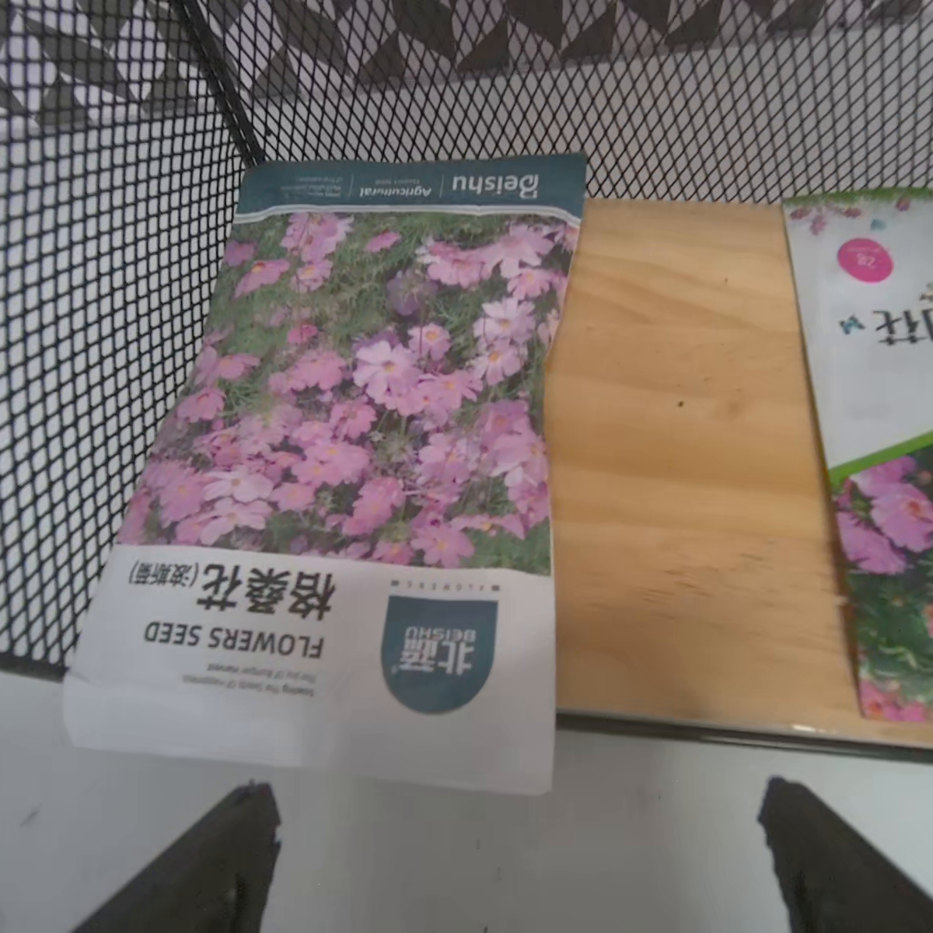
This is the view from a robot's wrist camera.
**Question:** How much should the end effector move right or left, up or down, and forward or back to get to the pink-flowered seed bag at <349, 452>?
A: 3.9 centimeters to the right / 2.9 centimeters up / 7.8 centimeters forward B: 3.9 centimeters to the left / 2.9 centimeters up / 7.8 centimeters forward C: 3.9 centimeters to the right / 2.9 centimeters down / 7.8 centimeters forward D: 3.9 centimeters to the left / 2.9 centimeters down / 7.8 centimeters forward
**Answer:** B: 3.9 centimeters to the left / 2.9 centimeters up / 7.8 centimeters forward

